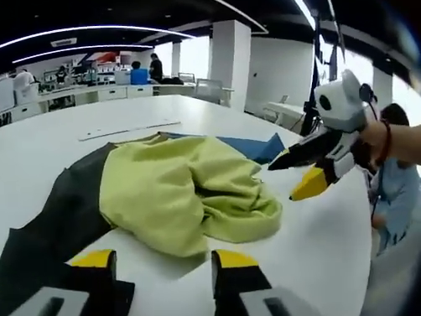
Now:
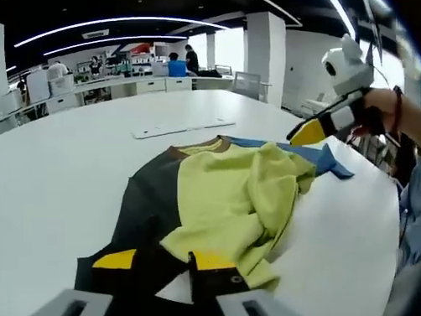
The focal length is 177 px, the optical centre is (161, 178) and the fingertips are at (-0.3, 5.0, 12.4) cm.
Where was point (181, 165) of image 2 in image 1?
[111, 158]
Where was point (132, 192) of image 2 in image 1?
[63, 181]
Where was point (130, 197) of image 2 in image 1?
[60, 185]
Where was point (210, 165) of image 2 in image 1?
[138, 155]
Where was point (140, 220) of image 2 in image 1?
[64, 203]
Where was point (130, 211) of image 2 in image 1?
[57, 196]
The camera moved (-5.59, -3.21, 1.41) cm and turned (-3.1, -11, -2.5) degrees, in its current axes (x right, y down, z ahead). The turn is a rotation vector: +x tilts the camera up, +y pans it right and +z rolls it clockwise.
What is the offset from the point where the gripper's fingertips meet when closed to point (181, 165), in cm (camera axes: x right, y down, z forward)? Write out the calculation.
Match in image 1: (111, 158)
Lens distortion: small
With the camera's turn undone = (111, 158) rotated by (3.1, 11, 2.5) degrees = (147, 148)
Parallax in x = 147 − 181 = -34 px
Pixels from centre = 147 − 161 = -14 px
Depth = (focal length × move right − pixels from centre × move ahead) ÷ parallax = (177 × (-5.59) − (-14) × 1.41) ÷ (-34) = (-989.43 − (-19.74)) ÷ (-34) = -969.69 ÷ (-34) = 28.5 cm
Right of the camera = (x − centre x) × depth ÷ focal length = (181 − 161) × 28.5 ÷ 177 = 3.2 cm
Down from the camera = (y − centre y) × depth ÷ focal length = (165 − 178) × 28.5 ÷ 177 = -2.1 cm
From the fingertips = (right, down, depth) − fingertips = (3.2, -2.1, 28.5) − (-0.3, 5.0, 12.4) = (3.5, -7.1, 16.1) cm
Would the fingertips close on that exact spot? no
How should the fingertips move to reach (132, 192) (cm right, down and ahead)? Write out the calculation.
Match in image 1: (63, 181)
Lens distortion: too large to triangulate
Estimated depth ≈ 23.3 cm
Right of the camera = (x − centre x) × depth ÷ focal length = (132 − 161) × 23.3 ÷ 177 = -3.8 cm
Down from the camera = (y − centre y) × depth ÷ focal length = (192 − 178) × 23.3 ÷ 177 = 1.8 cm
From the fingertips = (right, down, depth) − fingertips = (-3.8, 1.8, 23.3) − (-0.3, 5.0, 12.4) = (-3.5, -3.2, 10.9) cm
Would the fingertips close on that exact spot? no
